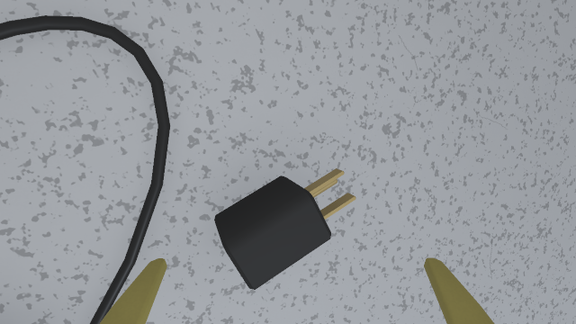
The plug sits 1.4 centimeters from the gripper's fingertips.
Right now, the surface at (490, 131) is 14.9 centimeters from the gripper tips.
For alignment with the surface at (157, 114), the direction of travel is left.
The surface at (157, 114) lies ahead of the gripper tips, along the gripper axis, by 4.1 centimeters.
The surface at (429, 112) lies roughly 11.4 centimeters from the fingertips.
